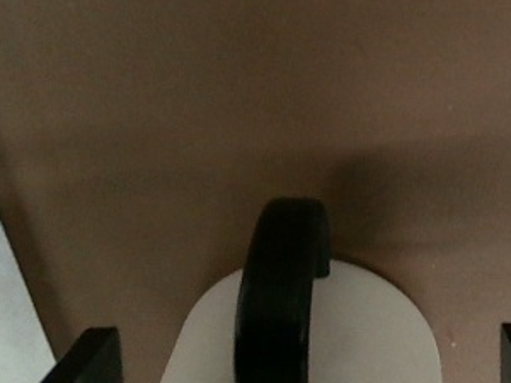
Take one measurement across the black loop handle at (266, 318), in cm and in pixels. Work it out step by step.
True span ≈ 1.5 cm
Endpoints: (238, 315), (309, 324)
Apparent span = √((309 - 238)² + (324 - 315)²) = 72 px
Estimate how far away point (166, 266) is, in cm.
21.6
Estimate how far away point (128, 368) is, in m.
0.23
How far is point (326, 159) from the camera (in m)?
0.20
